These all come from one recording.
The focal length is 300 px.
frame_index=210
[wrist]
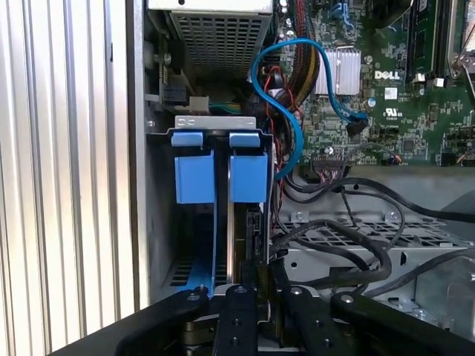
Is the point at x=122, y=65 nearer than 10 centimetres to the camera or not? no
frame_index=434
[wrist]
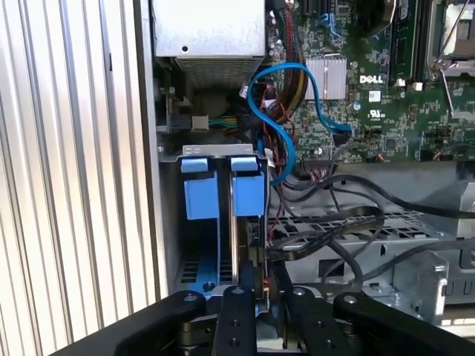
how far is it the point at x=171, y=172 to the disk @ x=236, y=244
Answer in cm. 6.6
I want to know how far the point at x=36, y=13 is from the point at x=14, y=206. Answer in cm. 20.6
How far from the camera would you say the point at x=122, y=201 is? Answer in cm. 33.7
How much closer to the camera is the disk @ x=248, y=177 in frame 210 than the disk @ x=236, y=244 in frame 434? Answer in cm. 3.9
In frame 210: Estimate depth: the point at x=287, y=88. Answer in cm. 23.8
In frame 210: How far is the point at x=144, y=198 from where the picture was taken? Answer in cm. 15.1
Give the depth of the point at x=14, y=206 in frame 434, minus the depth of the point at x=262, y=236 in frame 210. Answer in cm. 15.2
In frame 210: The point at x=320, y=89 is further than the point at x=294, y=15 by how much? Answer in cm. 6.8
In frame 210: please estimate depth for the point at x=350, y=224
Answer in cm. 30.3
